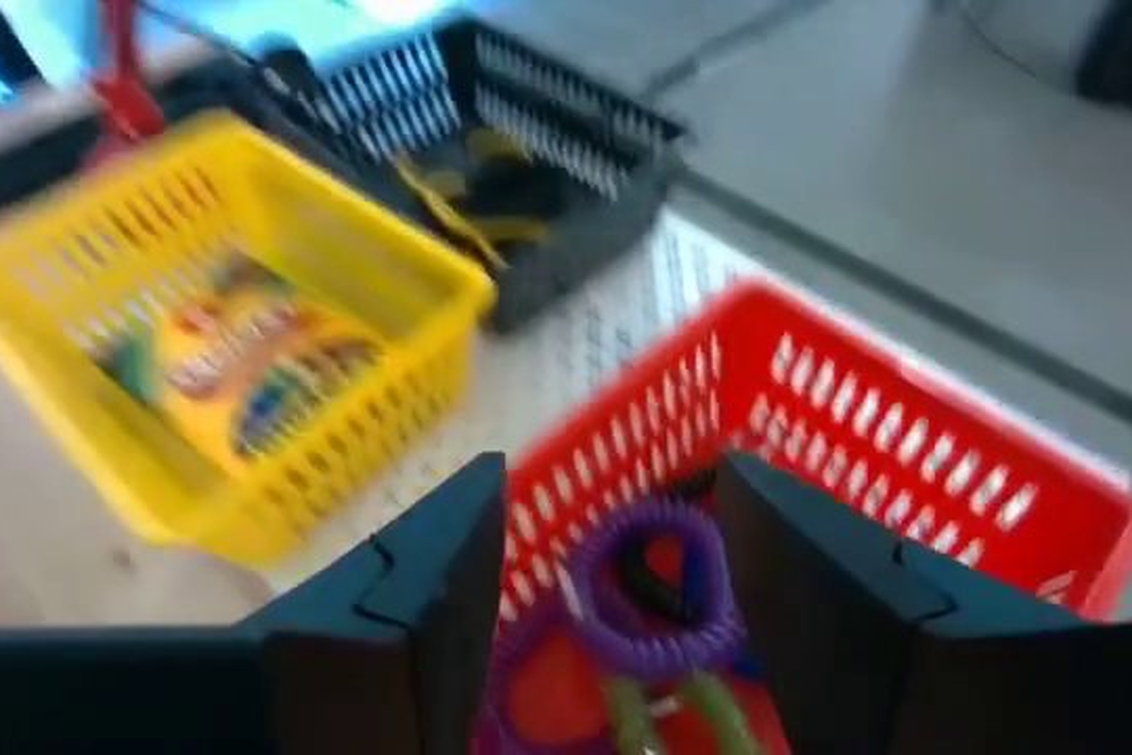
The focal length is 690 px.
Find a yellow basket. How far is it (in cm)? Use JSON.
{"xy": [107, 250], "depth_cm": 24.7}
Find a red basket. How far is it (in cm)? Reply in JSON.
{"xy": [772, 380], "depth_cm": 21.2}
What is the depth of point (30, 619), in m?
0.34
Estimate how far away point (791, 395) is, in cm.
21.0
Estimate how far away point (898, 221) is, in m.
1.72
